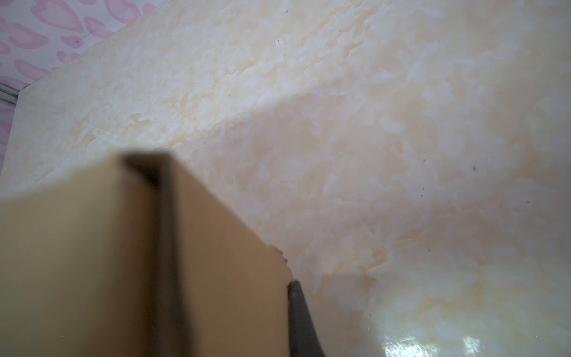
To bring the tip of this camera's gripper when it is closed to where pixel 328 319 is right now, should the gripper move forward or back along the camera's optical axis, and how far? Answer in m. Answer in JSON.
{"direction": "forward", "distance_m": 0.096}

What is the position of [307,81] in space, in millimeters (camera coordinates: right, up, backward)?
(30, 118, -256)

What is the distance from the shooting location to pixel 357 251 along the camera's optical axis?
0.197m

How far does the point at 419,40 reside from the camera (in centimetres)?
22.5

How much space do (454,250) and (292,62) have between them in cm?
26.6

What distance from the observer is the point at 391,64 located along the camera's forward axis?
228mm

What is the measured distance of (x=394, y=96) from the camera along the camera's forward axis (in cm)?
22.0

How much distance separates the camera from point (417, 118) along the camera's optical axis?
0.208m

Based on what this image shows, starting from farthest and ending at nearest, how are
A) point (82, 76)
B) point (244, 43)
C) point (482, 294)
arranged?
point (82, 76) → point (244, 43) → point (482, 294)

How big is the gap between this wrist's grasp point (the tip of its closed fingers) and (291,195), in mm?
139

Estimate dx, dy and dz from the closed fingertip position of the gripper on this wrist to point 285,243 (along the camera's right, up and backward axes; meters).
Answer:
(0.003, -0.015, -0.124)

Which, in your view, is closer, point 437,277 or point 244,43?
point 437,277

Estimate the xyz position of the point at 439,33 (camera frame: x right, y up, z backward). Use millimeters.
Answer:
(172, 151, -220)

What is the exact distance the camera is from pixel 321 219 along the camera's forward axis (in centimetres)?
21.3

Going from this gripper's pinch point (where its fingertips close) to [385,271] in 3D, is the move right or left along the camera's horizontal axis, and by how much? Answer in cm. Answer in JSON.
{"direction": "right", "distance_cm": 9.5}

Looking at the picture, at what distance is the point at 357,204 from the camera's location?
0.675 feet

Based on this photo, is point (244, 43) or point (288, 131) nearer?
point (288, 131)

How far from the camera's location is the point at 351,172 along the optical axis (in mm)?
215

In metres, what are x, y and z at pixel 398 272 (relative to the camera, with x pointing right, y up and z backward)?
(0.104, -0.080, -0.183)

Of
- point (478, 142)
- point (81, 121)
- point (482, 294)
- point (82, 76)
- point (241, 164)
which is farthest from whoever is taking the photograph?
point (82, 76)

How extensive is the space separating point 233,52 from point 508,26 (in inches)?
12.76

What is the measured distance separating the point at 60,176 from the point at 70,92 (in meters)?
0.181

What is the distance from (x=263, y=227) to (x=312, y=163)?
0.089m

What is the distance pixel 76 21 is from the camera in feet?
1.387

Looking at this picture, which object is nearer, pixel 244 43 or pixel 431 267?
pixel 431 267

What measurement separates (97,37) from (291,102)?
498 mm

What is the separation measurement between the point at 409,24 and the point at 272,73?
170 mm
